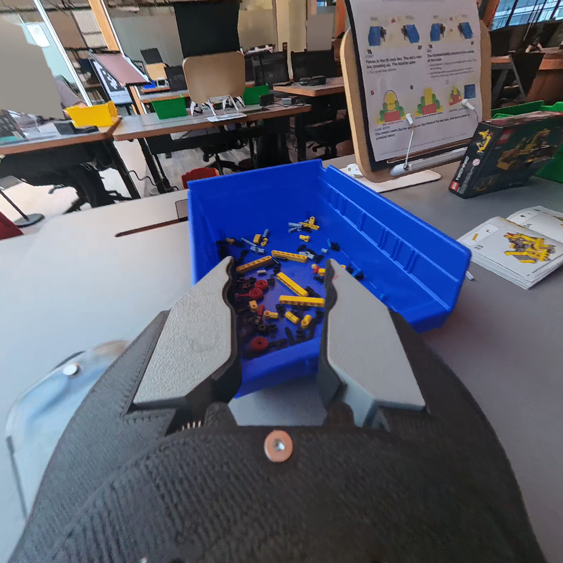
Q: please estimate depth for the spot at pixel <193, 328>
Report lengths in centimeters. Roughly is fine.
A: 8 cm
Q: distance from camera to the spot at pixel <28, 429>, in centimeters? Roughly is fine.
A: 19 cm
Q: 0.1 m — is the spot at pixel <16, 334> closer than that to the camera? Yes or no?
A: no
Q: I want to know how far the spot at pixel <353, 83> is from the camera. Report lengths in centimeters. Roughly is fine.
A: 37 cm
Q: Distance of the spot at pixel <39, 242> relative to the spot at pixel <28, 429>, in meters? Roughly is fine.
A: 0.41 m
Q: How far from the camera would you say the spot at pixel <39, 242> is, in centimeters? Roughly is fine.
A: 45 cm
